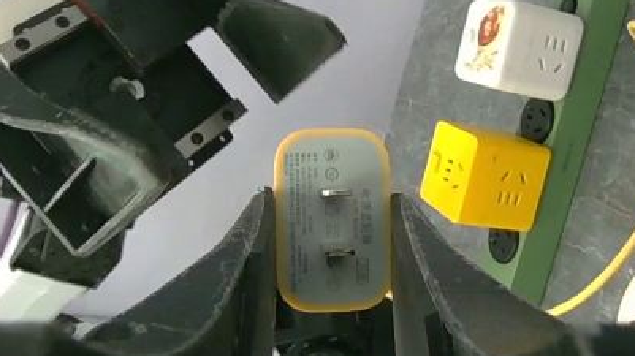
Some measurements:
Question: If a caption for this image read 'the white cube seen at x=521, y=49 is on the left, the prongs is on the right', would the caption contain an error?
Answer: Yes.

Question: Suppose the picture is reflected across a vertical line. Would the prongs then sit to the left or right of the white cube seen at x=521, y=49?
Answer: Right.

